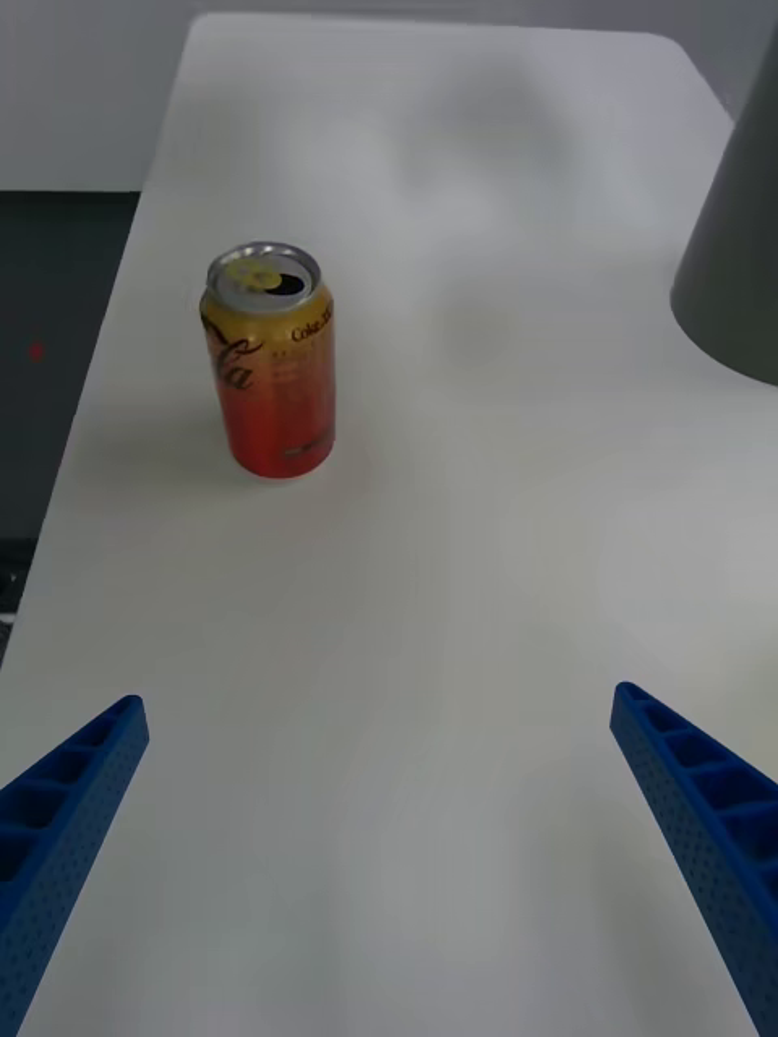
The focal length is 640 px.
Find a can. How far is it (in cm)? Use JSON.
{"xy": [269, 365], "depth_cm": 30.6}
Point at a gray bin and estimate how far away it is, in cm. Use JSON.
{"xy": [738, 274], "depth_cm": 43.1}
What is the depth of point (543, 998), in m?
0.252
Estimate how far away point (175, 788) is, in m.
0.282
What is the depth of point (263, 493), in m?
0.378
